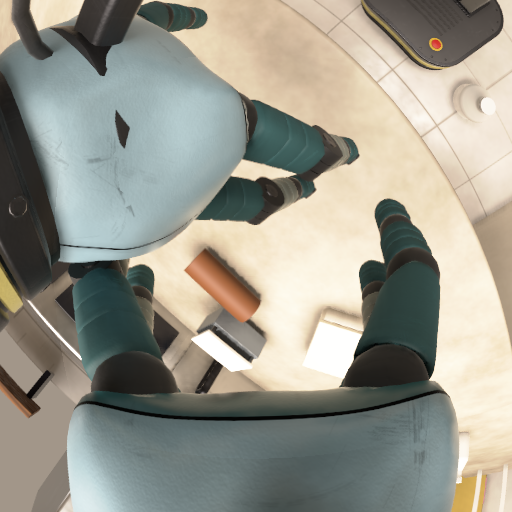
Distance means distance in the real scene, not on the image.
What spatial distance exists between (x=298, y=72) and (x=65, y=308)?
0.660m

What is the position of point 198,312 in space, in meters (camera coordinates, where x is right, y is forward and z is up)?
(-0.141, 0.613, -0.139)

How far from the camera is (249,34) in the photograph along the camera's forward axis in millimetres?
221

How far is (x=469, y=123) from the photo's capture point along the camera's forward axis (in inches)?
28.80

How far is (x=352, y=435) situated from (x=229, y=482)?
1.7 cm

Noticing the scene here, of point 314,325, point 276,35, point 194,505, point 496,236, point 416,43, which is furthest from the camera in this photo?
point 496,236

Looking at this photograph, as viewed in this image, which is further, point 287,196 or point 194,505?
point 287,196

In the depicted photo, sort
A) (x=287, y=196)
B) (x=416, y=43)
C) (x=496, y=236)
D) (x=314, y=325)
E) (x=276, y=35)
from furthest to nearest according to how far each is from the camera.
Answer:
(x=496, y=236) → (x=416, y=43) → (x=314, y=325) → (x=276, y=35) → (x=287, y=196)

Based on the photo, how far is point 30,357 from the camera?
3.086ft

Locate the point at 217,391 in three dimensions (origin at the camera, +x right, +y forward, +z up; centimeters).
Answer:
(-11.0, 66.1, -38.7)

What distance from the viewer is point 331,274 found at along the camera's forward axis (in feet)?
1.252

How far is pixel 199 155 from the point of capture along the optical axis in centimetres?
5.2

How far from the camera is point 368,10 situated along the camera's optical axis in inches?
21.56

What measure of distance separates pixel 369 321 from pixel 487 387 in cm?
66.6

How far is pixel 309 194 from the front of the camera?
161mm

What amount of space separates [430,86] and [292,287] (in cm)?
104.6

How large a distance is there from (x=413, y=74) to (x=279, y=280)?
1.040 metres

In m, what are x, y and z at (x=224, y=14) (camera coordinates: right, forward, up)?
(-0.038, 0.211, 0.288)

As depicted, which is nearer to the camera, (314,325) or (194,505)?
(194,505)

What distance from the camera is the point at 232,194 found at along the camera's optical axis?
0.333 ft

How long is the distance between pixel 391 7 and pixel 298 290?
932mm

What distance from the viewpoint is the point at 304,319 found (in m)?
0.468
